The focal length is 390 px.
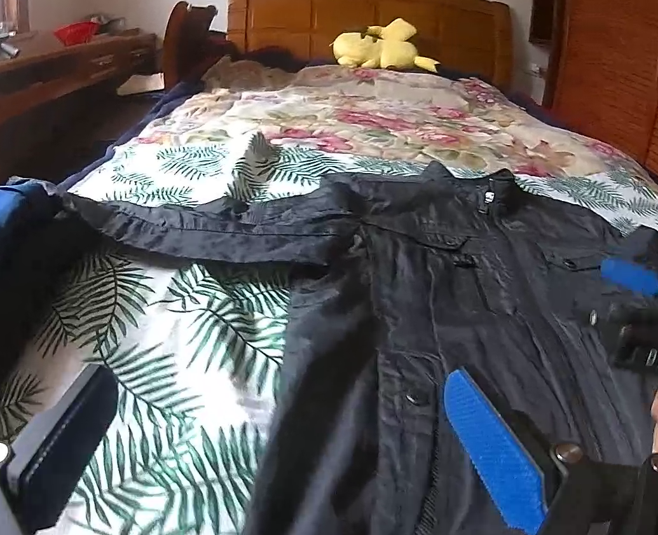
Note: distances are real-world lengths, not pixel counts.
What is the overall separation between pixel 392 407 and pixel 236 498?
0.375 feet

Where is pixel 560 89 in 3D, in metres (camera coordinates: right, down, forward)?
(1.102, -0.799, 1.446)

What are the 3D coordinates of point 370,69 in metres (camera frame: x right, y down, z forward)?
(0.199, -0.857, 1.545)

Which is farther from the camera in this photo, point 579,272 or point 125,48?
point 125,48

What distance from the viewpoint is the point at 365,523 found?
170 mm

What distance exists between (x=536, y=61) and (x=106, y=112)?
2.251m

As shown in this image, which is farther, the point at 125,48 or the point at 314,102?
the point at 125,48

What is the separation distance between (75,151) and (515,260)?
1.415 metres

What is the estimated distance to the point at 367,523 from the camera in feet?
0.558

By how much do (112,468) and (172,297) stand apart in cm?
17.3

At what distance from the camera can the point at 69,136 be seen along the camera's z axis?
1.147 m

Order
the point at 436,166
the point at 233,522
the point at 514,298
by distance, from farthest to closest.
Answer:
the point at 436,166
the point at 514,298
the point at 233,522

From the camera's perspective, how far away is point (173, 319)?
31.3cm

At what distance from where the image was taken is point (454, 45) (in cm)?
168.6

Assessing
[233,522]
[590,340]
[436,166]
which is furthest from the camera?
[436,166]

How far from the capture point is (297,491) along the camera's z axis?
180mm

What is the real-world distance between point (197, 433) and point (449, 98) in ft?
4.982

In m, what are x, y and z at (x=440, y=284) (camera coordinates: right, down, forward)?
(0.118, 0.018, 0.401)

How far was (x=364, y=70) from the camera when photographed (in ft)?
4.975

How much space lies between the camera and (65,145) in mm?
1122

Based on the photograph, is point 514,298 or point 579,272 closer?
point 514,298

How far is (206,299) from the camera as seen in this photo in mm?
325

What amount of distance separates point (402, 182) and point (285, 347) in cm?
37.5
